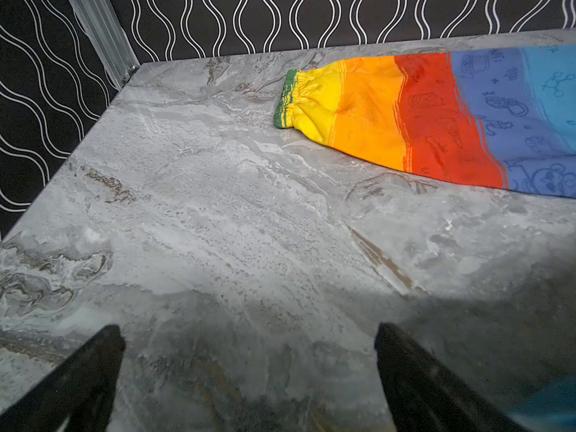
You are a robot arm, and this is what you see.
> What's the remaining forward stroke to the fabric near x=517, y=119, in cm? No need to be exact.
15
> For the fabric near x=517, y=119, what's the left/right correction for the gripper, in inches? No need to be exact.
9 right
